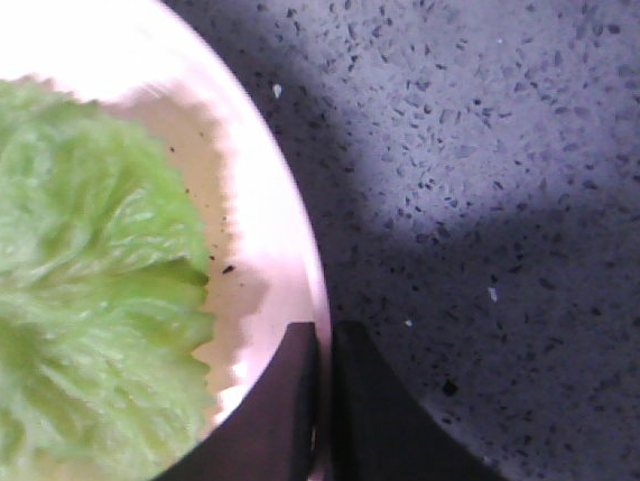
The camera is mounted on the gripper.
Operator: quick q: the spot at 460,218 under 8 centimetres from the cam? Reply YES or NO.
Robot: NO
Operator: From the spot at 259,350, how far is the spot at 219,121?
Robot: I get 5.6 centimetres.
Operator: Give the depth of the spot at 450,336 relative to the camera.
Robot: Roughly 12.8 centimetres from the viewpoint.
